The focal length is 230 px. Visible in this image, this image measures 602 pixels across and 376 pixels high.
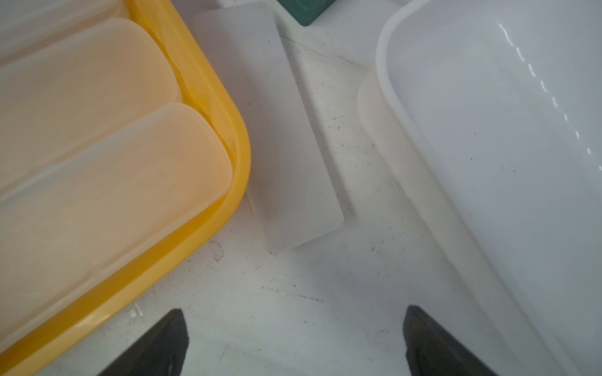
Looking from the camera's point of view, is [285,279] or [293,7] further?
[293,7]

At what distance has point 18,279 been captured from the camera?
0.441 feet

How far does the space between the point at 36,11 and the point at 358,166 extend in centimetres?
24.8

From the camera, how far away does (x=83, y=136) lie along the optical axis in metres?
0.154

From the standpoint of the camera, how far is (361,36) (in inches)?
9.80

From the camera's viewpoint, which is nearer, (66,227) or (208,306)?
(66,227)

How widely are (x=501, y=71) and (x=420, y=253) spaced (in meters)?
0.219

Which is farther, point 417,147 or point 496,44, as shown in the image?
point 496,44

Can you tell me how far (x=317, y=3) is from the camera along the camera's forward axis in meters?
0.219

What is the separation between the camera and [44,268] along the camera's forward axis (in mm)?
138

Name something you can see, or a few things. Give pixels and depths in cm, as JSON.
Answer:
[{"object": "white tub", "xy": [504, 128], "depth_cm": 26.5}]

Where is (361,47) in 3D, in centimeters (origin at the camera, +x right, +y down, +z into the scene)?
(6.3, -13.7, 24.7)

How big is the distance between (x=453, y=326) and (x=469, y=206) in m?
0.108

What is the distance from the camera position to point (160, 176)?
0.525 feet

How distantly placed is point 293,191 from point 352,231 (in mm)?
72

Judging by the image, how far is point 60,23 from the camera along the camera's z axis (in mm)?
138

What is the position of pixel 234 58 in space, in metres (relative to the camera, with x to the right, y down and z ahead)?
(-0.055, -0.100, 0.190)

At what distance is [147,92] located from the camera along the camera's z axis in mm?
165
